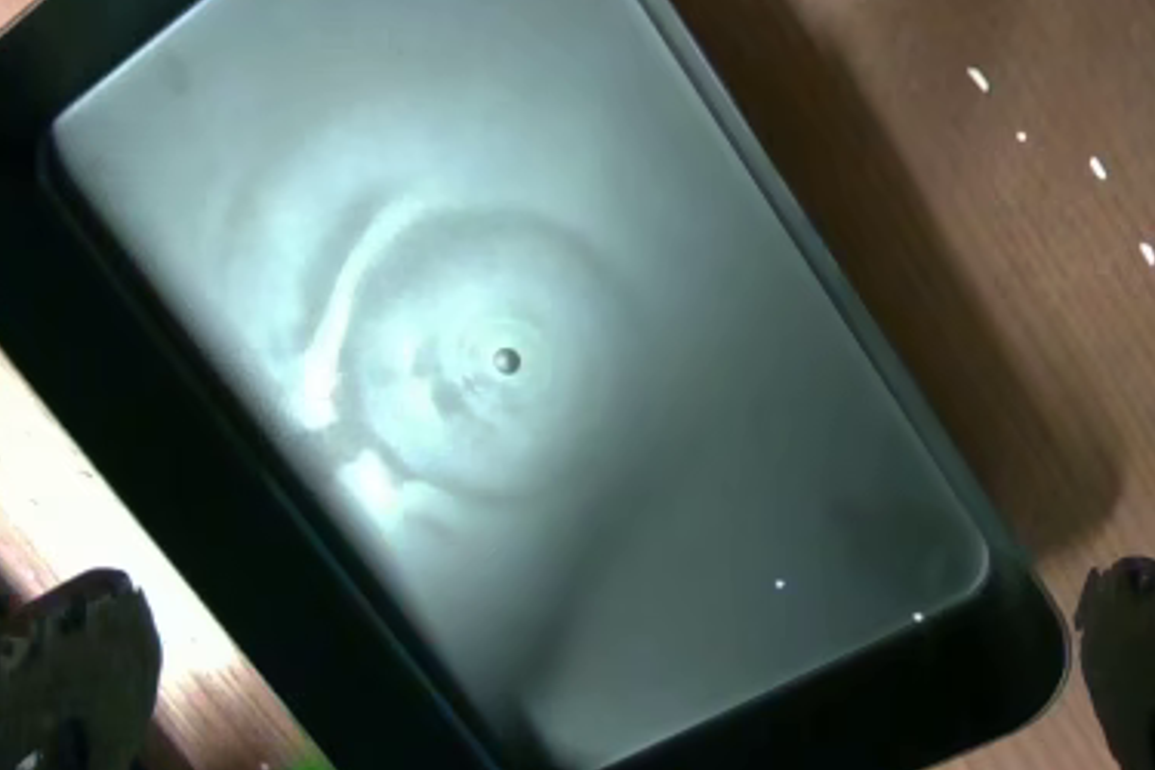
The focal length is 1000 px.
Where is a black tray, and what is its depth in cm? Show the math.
Pixel: (358, 220)
Opposite edges: (173, 557), (772, 172)
Span in pixels = √((772 − 173)² + (557 − 172)²) = 712 px
Physical span ≈ 18.6 cm
Distance = focal length × physical span ÷ span in pixels = 1000 × 18.6 ÷ 712 = 26.1 cm
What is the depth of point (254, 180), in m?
0.272
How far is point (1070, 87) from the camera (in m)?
0.240
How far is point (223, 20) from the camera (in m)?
0.261
